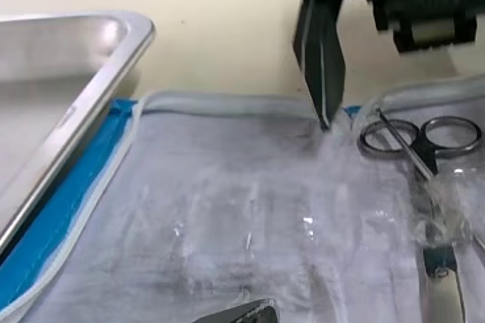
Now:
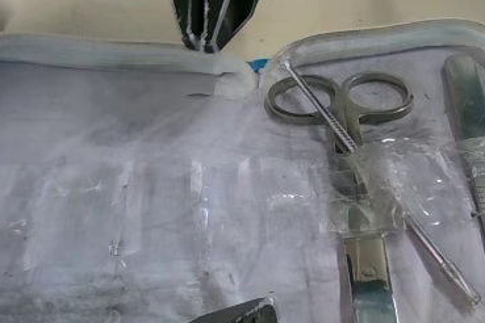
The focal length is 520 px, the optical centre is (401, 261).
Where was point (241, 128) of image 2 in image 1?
[339, 161]
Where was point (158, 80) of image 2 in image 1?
[273, 125]
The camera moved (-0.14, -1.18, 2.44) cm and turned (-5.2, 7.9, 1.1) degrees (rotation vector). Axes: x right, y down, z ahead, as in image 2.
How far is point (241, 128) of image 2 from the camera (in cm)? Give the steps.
In image 1: (339, 161)
Lens distortion: small
Without the rotation = (339, 161) rotated by (5.2, -7.9, -1.1) degrees = (260, 110)
Parallax in x = 260 - 241 = 19 px
Pixels from centre = 260 - 401 = -141 px
Depth = (focal length * move right - pixels from centre * move ahead) / parallax = (520 * (-0.14) - (-141) * 2.44) / 19 = (-72.8 - (-344.04)) / 19 = 271.24 / 19 = 14.3 cm
